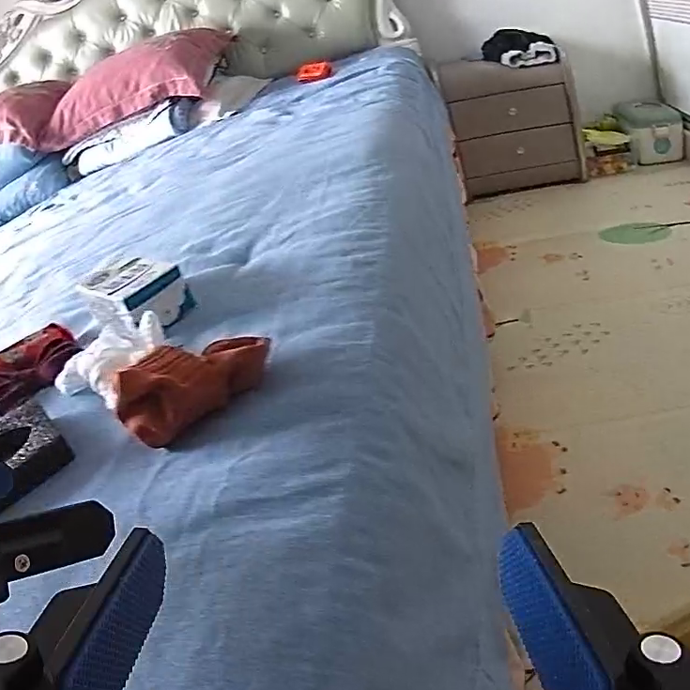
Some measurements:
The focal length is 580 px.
Query: Which way must the nightstand at x=514, y=122 move to reach the rust-orange knitted cloth at x=170, y=389, left or right?
Result: Left
Query: quick depth q: does the rust-orange knitted cloth at x=170, y=389 need to go farther from the cam or closer to the cam to get to the nightstand at x=514, y=122?
Result: Farther
Query: Is the nightstand at x=514, y=122 located up or down from the rust-orange knitted cloth at x=170, y=389, as seen in the picture?
Result: Up
Query: Is the rust-orange knitted cloth at x=170, y=389 narrow enough relative to a 20 mm gripper opening? Answer yes or no.
Result: No
